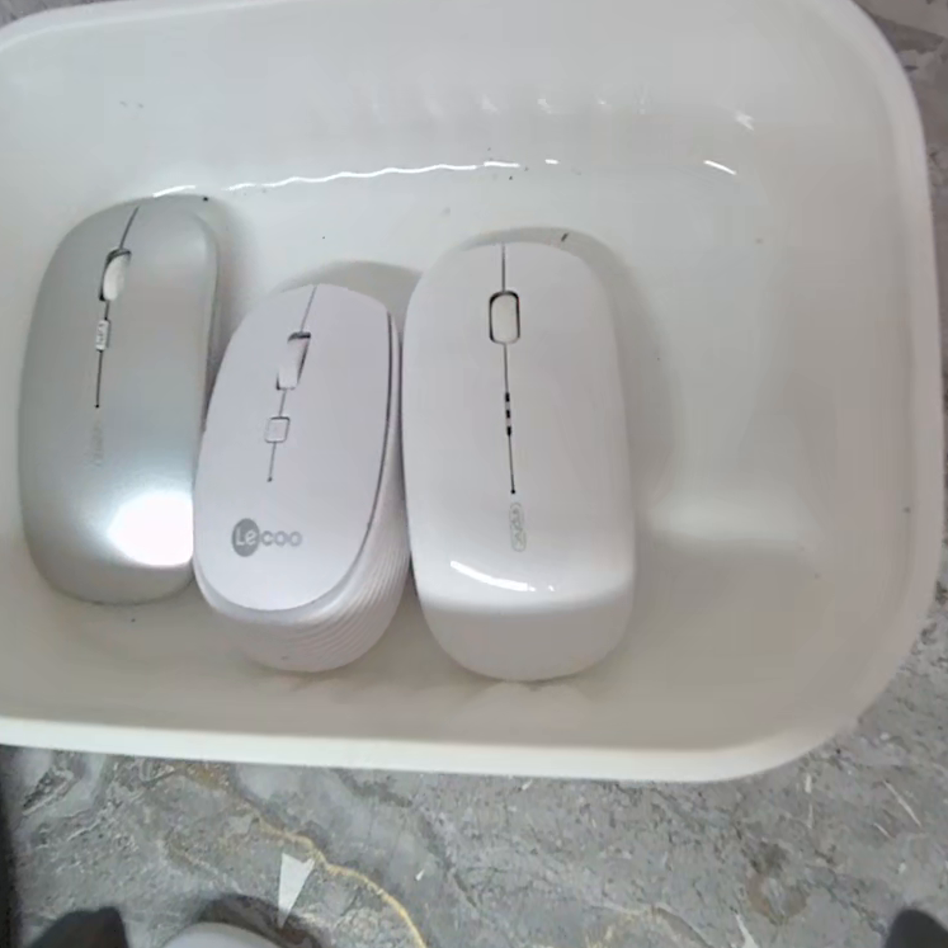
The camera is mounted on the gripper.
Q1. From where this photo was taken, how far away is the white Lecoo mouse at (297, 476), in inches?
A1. 8.7 in

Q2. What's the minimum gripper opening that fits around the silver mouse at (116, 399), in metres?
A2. 0.056 m

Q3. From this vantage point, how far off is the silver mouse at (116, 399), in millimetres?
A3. 244 mm

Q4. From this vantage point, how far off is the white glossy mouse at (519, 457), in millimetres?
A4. 215 mm

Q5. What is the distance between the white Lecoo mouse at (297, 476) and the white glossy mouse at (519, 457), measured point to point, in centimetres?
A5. 5.8 cm

